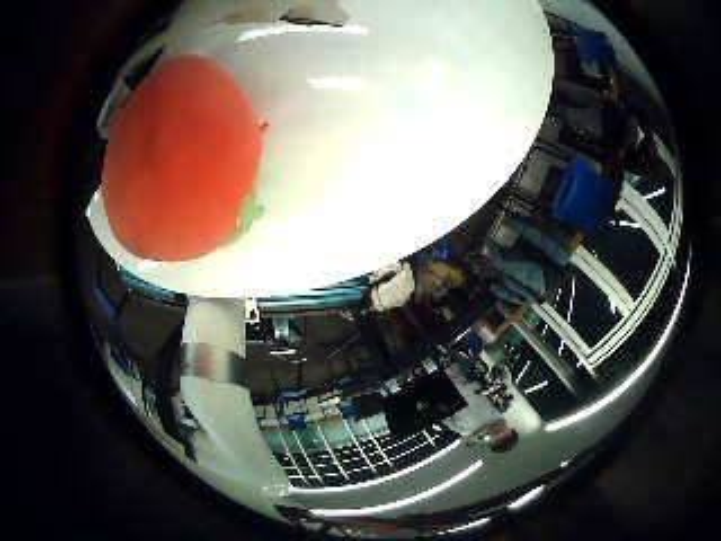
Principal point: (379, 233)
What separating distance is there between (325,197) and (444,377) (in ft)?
3.132

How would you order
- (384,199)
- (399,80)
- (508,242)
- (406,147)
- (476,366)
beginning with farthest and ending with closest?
(508,242), (476,366), (384,199), (406,147), (399,80)

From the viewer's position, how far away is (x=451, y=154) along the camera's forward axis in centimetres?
19.3

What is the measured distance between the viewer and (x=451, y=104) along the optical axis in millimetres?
153

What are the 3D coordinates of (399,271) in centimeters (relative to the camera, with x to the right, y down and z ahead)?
(11.4, 26.3, 109.9)

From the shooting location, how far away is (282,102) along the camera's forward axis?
9.6 cm

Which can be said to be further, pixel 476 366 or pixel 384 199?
pixel 476 366

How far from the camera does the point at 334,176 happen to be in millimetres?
150

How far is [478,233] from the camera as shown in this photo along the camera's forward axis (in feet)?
6.266

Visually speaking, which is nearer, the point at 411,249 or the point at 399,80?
the point at 399,80

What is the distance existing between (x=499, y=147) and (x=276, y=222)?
13.13 inches

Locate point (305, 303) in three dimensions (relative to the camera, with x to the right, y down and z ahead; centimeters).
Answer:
(-16.1, 14.8, 31.6)

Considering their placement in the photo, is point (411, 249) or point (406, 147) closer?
point (406, 147)

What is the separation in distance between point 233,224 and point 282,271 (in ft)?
0.411

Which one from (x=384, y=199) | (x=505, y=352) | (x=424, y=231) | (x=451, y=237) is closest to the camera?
(x=384, y=199)

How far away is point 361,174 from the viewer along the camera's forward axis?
160 mm

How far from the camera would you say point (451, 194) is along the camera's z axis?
0.771 feet

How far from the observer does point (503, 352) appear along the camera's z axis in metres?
2.868

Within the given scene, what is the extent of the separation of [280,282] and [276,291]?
19 millimetres

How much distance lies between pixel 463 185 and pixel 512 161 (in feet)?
0.516

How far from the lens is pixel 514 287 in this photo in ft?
3.503

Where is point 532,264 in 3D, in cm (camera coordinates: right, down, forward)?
(103.6, 22.7, 90.3)
